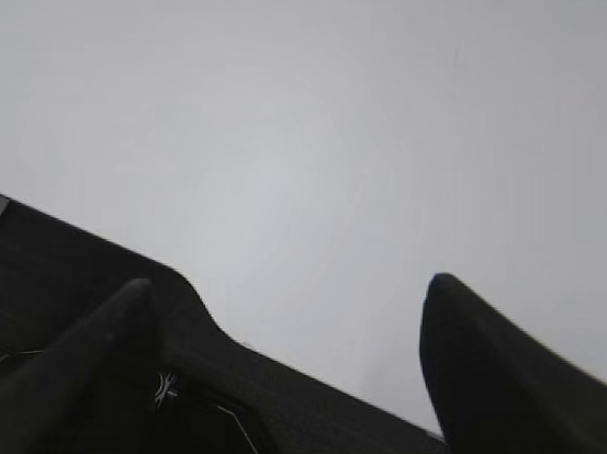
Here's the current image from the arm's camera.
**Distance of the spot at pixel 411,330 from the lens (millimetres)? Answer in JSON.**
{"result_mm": 313}

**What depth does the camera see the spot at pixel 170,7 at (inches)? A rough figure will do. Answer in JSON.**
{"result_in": 15}

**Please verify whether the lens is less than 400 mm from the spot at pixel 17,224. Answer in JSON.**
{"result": false}

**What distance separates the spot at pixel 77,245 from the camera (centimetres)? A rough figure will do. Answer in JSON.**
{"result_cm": 103}

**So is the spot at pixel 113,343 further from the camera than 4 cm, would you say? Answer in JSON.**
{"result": true}

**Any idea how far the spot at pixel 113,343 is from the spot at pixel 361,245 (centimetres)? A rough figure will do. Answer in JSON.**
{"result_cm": 25}

